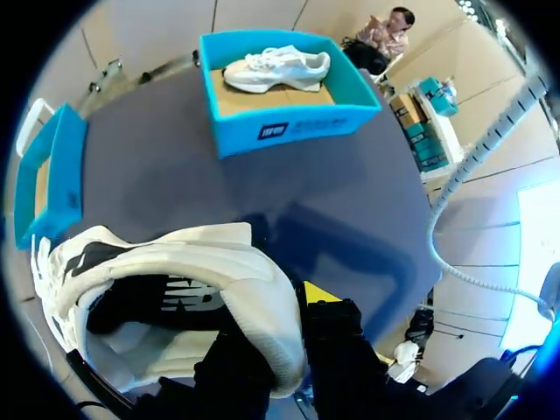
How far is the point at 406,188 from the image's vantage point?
54.3cm

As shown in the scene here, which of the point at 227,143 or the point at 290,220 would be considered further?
the point at 290,220

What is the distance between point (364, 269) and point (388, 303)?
167 millimetres

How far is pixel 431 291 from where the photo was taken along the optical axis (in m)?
1.60

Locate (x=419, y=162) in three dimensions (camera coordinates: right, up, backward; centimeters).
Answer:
(108.8, 45.2, -125.7)

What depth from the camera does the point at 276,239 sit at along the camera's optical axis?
380 millimetres

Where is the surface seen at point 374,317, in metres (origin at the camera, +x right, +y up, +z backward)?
(0.240, -0.299, -0.443)

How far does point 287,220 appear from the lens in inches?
15.41

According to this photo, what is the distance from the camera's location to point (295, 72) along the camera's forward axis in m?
0.35

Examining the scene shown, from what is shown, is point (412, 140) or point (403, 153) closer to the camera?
point (403, 153)

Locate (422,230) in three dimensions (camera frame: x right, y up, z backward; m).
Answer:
(0.477, -0.057, -0.555)

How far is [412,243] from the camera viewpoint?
0.53 meters

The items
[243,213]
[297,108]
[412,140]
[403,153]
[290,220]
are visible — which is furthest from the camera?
[412,140]

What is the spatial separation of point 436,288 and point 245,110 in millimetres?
2394

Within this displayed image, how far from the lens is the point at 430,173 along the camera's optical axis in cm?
114.6

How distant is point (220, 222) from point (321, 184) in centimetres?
24.3

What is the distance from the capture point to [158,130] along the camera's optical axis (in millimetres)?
313

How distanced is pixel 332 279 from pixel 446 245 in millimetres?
1804

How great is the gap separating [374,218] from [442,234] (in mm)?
1679

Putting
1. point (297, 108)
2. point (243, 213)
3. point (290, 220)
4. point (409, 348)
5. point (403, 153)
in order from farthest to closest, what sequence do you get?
point (409, 348), point (403, 153), point (290, 220), point (243, 213), point (297, 108)

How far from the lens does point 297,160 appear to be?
0.42 meters

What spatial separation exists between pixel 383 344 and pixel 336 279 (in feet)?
5.79

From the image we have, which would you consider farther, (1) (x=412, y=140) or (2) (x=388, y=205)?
(1) (x=412, y=140)
